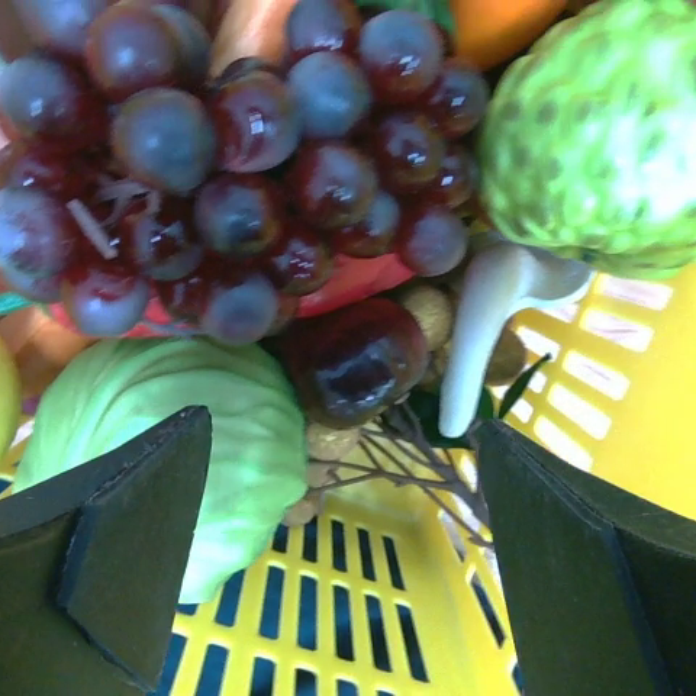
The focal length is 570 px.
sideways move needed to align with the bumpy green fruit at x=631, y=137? 2.7 in right to line up with the bumpy green fruit at x=631, y=137.
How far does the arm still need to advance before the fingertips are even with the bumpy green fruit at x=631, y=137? Roughly 1.8 in.
